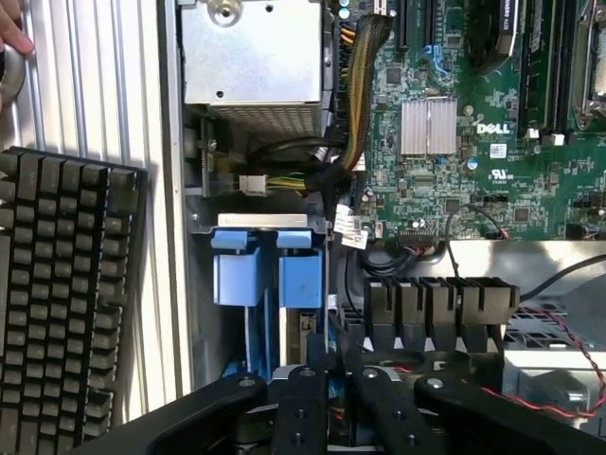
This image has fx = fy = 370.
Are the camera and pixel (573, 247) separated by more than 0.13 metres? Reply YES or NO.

YES

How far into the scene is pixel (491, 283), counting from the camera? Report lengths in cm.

25.7 centimetres

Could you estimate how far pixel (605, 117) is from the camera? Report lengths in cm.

29.5 centimetres

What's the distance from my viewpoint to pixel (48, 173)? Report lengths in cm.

31.7 centimetres

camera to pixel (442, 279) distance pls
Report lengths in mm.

272 millimetres

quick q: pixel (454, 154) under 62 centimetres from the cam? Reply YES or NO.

YES

